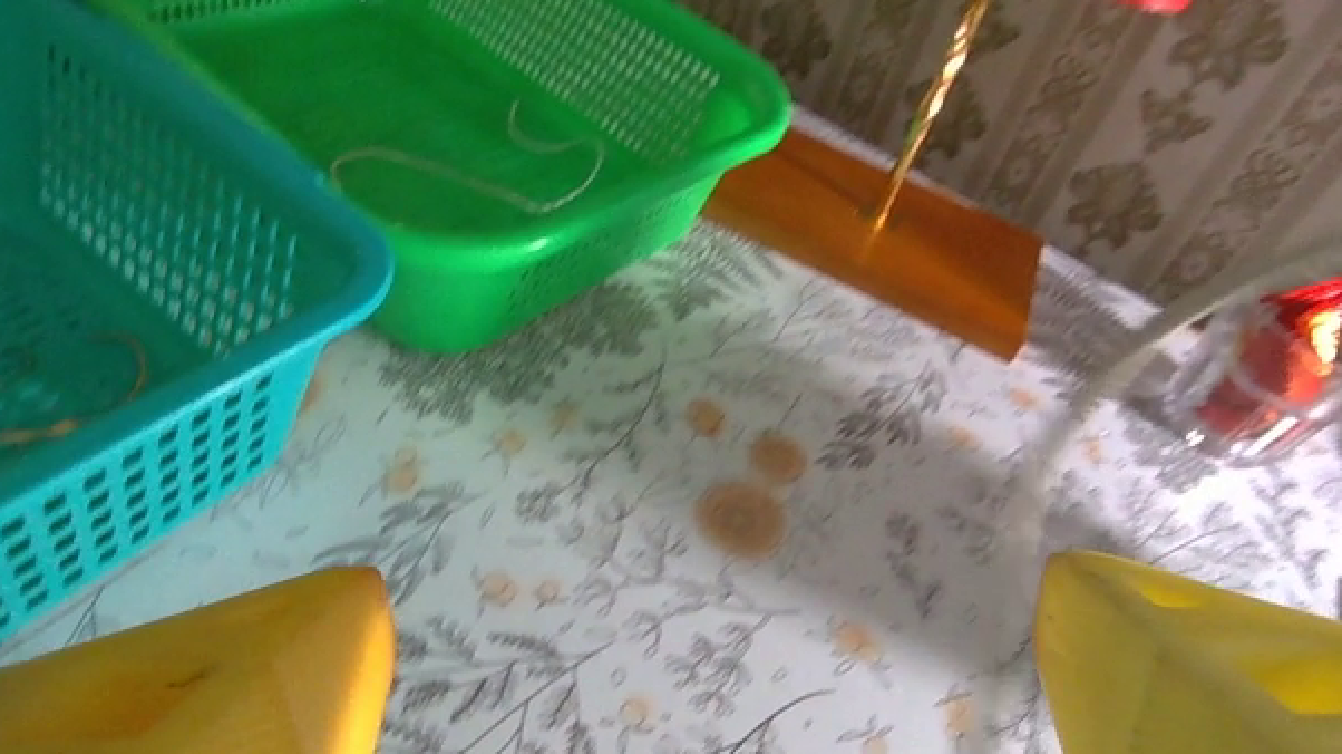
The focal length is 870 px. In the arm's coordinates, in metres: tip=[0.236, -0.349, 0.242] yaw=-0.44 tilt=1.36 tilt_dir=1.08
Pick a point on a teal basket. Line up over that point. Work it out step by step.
Teal basket: at (170, 275)
Going straight down, the gripper lands: below the image
Error right in the image: about -0.184 m
Error up in the image: about 0.227 m
Image right, in the arm's axes = (cos(yaw), sin(yaw)) = (cos(-0.44), sin(-0.44)) = (0.905, -0.426)
Image up, in the arm's axes = (-sin(yaw), cos(yaw)) = (0.426, 0.905)
Move = error right * image right + error up * image up = -0.184 * (0.905, -0.426) + 0.227 * (0.426, 0.905) = (-0.070, 0.284) m
New position = tip + move = (0.236, -0.349) + (-0.070, 0.284) = (0.166, -0.065) m
Distance to move = sqrt((-0.070)^2 + 0.284^2) = 0.292 m
Lined up already (within 0.02 m)? 0.292 >= 0.02, so no
